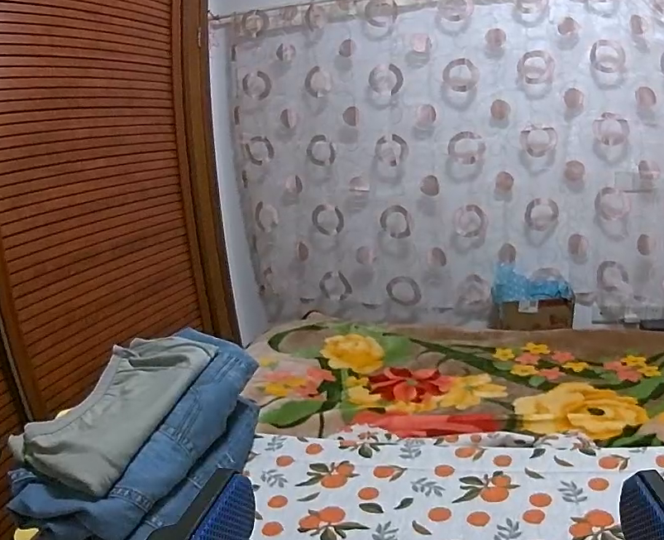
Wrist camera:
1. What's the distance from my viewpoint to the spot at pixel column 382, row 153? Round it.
Maybe 217 cm.
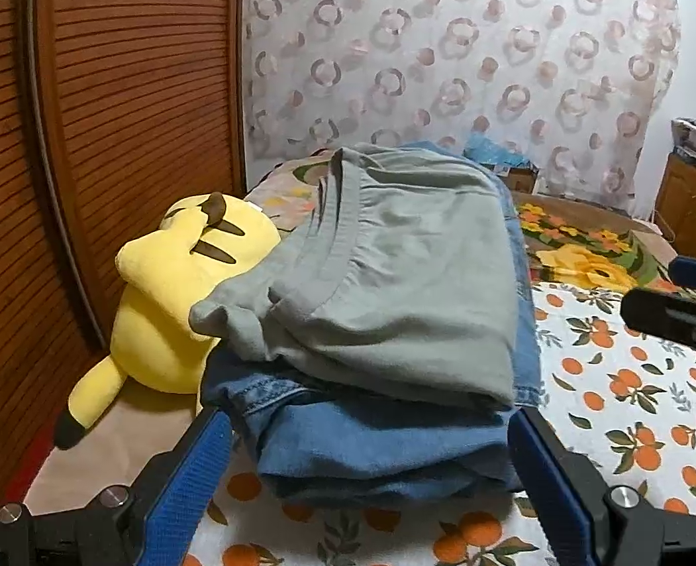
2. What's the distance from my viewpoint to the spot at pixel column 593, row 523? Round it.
Maybe 6 cm.
